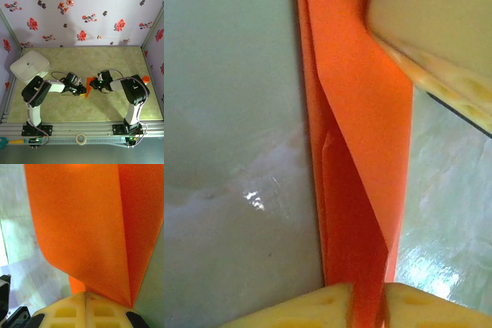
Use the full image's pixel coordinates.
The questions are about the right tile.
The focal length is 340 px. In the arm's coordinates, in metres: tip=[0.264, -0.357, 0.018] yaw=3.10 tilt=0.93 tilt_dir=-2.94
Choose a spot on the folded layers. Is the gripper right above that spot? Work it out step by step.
Folded layers: pixel (356, 139)
Where the gripper would land: (362, 276)
Offset right in the image ~ -0.001 m
Offset up in the image ~ 0.040 m
Image right, in the arm's axes = (cos(yaw), sin(yaw)) = (cos(3.10), sin(3.10)) = (-0.999, 0.042)
Image up, in the arm's axes = (-sin(yaw), cos(yaw)) = (-0.042, -0.999)
Move = offset right * image right + offset up * image up = -0.001 * (-0.999, 0.042) + 0.040 * (-0.042, -0.999) = (-0.001, -0.040) m
New position = tip + move = (0.264, -0.357) + (-0.001, -0.040) = (0.263, -0.397) m
Length of the move = sqrt((-0.001)**2 + (-0.040)**2) = 0.040 m
Lined up (within 0.02 m)? 0.040 >= 0.02, so no
